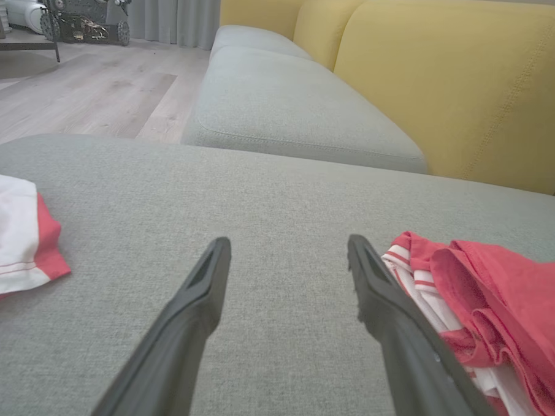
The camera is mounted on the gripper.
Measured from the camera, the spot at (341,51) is 56.8 in away.
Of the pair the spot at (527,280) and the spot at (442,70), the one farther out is the spot at (442,70).
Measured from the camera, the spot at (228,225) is 10.9 in away.
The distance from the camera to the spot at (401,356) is 2.6 in.
